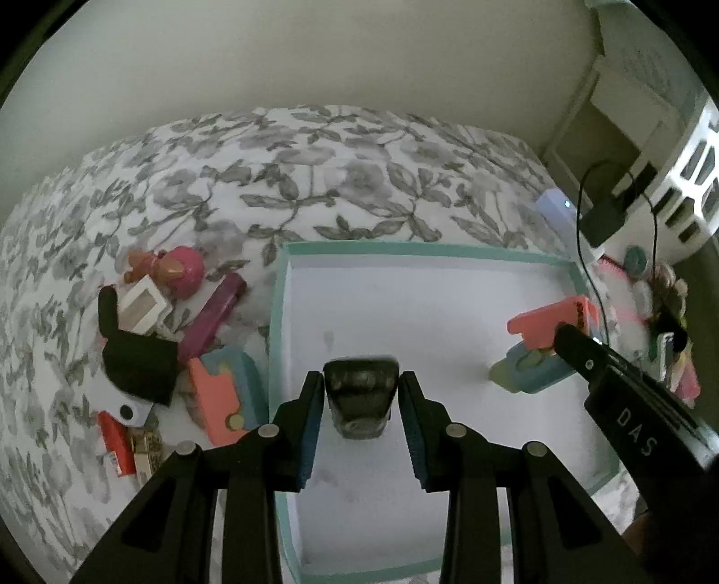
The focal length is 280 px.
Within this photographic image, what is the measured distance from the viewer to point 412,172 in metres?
0.27

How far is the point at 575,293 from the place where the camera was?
224mm

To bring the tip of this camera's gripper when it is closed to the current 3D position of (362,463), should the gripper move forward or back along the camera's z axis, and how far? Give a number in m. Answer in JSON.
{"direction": "forward", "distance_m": 0.027}

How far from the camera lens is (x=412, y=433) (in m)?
0.09

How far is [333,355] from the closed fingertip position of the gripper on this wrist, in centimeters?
5.7

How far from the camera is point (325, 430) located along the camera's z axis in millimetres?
164

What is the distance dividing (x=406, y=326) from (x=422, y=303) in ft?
0.08

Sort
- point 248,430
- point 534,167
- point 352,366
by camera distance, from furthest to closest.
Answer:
point 534,167
point 248,430
point 352,366

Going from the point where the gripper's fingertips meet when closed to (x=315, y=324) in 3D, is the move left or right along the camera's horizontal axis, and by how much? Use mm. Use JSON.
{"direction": "left", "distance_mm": 30}

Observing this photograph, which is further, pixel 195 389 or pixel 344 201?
pixel 344 201

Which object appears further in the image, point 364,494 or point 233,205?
point 233,205

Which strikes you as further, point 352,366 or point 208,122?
point 208,122

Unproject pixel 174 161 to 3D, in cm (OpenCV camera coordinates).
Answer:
(-23.7, -19.0, 25.9)

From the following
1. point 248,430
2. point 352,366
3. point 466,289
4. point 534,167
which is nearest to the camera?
point 352,366

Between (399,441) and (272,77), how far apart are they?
0.50 m

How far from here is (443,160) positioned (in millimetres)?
302

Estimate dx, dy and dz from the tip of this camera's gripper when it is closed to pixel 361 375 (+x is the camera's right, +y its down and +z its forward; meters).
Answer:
(0.001, -0.010, -0.030)

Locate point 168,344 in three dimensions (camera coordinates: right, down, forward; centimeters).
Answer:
(-12.1, 2.3, 14.5)

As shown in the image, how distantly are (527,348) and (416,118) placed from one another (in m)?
0.37

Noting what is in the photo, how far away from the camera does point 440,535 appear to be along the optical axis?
0.453 feet

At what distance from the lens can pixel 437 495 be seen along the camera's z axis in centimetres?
15.2

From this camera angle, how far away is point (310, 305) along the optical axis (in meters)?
0.20

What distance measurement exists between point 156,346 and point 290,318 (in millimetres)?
97

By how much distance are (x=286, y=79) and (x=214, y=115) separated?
0.12 m

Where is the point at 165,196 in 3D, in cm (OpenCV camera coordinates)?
(-21.4, -12.5, 23.2)

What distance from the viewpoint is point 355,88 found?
0.34m

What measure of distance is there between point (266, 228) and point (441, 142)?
27.1 centimetres
